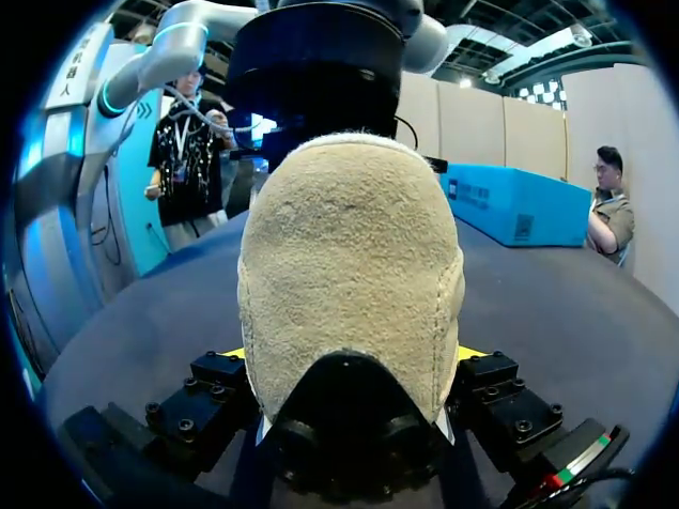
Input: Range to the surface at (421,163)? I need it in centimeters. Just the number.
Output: 6.2
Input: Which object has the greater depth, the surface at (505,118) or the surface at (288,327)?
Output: surface at (505,118)
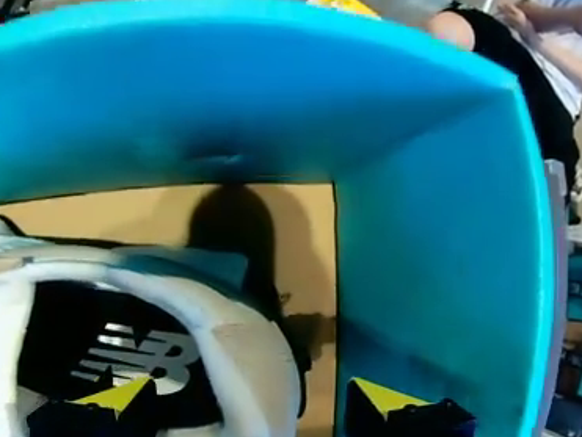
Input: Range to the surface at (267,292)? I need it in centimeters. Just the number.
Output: 18.2
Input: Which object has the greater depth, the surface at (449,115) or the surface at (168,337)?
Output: surface at (168,337)
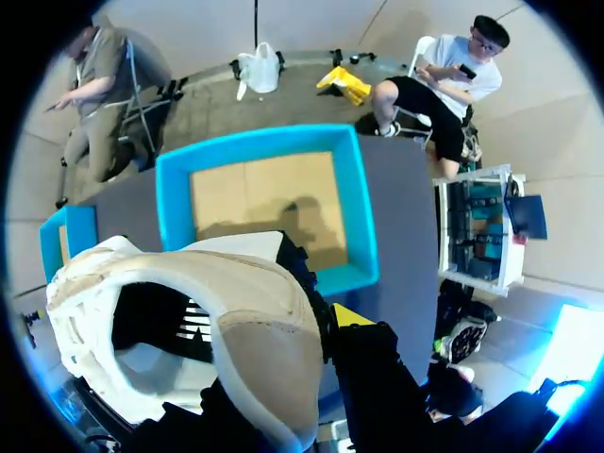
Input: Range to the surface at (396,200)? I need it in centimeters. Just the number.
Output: 51.3
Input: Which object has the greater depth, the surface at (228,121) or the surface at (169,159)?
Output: surface at (228,121)
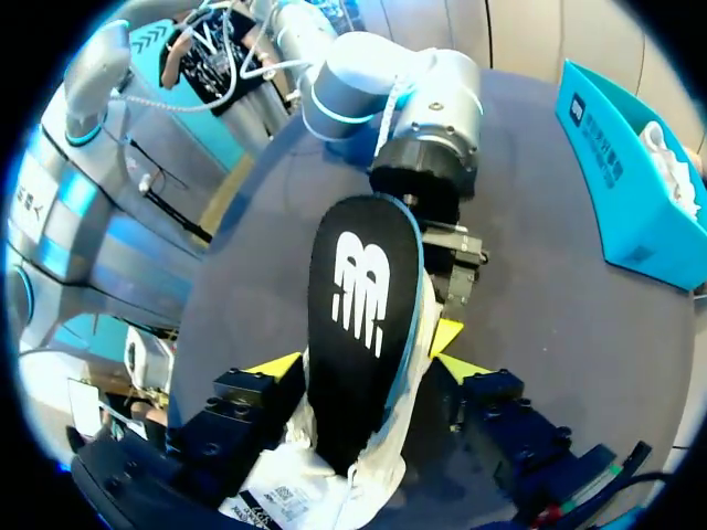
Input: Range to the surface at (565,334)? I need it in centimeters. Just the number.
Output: 17.6
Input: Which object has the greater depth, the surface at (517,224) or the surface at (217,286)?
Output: surface at (217,286)
